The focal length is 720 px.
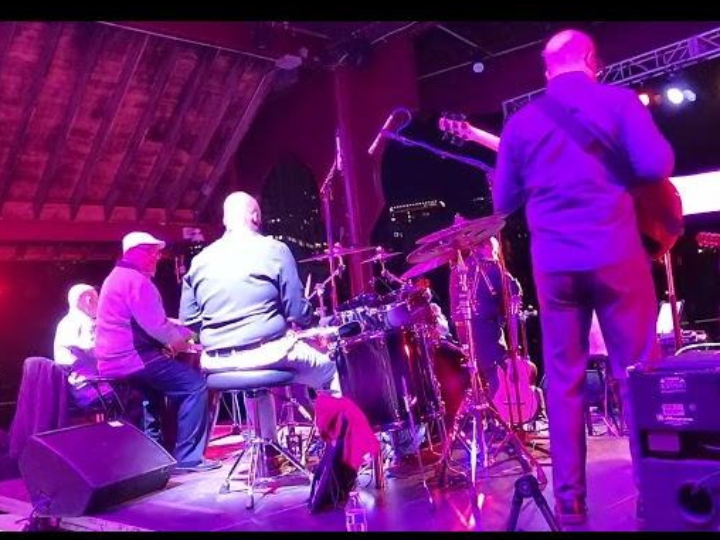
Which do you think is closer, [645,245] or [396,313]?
[645,245]

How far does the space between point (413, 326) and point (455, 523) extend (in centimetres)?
134

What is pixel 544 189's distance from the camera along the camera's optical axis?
2656 mm

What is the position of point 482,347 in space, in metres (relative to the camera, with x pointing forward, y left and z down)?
(4.96, -0.84, 0.53)

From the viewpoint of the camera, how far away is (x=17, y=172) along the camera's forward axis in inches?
360

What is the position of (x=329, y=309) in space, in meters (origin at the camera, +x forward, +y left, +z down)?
(8.79, 0.37, 0.48)

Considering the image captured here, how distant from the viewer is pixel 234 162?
11070 millimetres

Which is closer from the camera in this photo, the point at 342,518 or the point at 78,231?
the point at 342,518

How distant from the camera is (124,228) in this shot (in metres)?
10.2

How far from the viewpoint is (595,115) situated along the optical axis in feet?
8.45

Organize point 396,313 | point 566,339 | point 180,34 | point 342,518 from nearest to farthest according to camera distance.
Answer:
point 566,339, point 342,518, point 396,313, point 180,34

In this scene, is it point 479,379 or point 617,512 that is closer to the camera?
point 617,512

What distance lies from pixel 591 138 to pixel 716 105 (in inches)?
287

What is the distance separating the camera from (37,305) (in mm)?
11226

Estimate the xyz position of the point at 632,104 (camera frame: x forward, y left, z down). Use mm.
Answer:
(2554, -958, -582)

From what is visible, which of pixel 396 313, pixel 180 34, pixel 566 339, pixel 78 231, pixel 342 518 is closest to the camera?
pixel 566 339

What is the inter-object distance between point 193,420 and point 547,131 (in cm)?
330

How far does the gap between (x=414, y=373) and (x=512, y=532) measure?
184cm

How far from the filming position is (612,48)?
29.3 feet

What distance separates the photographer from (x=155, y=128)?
31.5 feet

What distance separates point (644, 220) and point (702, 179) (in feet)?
9.33

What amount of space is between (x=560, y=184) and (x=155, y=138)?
8030 millimetres

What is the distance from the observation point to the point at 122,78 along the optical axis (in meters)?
8.74
